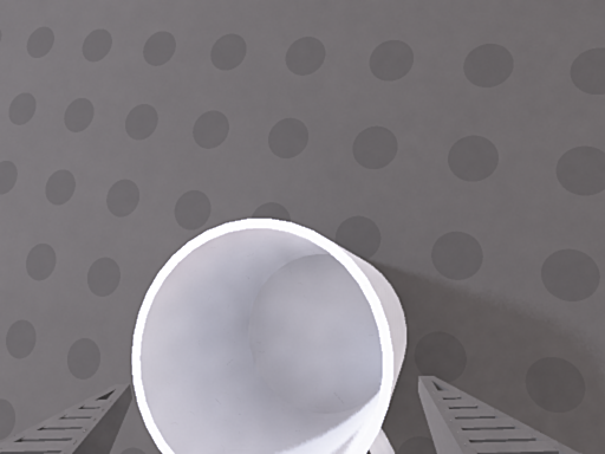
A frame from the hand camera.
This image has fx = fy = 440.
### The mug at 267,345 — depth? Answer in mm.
I'd estimate 249 millimeters.

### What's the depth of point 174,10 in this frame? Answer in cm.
Approximately 30.7 centimeters.

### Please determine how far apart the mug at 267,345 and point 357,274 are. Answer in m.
Straight line: 0.126 meters.

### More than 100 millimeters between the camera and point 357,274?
Yes

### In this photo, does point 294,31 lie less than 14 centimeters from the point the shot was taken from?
No

